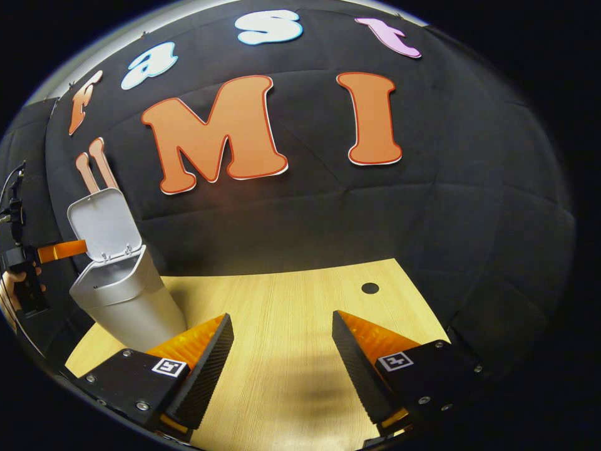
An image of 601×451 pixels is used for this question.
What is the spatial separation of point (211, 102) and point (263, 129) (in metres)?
0.15

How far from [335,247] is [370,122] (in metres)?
0.40

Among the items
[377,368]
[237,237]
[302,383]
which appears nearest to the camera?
[377,368]

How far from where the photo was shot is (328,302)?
48.1 cm

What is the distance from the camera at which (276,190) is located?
476mm

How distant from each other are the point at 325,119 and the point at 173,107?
367 millimetres

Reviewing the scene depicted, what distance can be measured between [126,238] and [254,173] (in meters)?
0.37

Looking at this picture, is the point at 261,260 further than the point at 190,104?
Yes

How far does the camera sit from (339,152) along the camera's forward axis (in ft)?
1.44

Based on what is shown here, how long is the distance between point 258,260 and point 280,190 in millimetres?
255

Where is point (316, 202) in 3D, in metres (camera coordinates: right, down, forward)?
(0.041, -0.065, 0.502)

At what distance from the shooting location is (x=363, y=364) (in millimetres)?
74

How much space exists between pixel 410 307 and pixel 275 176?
0.50 m

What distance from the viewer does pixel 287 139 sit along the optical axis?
16.26 inches

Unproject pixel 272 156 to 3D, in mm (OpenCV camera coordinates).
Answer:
(-59, -177, 429)

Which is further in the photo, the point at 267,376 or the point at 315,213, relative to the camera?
the point at 315,213

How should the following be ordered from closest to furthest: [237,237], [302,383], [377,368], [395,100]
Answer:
[377,368] < [302,383] < [395,100] < [237,237]

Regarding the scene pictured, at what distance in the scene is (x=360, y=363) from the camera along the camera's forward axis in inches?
2.99

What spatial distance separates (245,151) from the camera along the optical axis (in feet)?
1.37

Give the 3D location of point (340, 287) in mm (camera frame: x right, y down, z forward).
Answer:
(117, 196, 535)

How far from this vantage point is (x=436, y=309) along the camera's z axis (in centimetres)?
75.8

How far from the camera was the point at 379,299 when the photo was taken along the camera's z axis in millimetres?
469
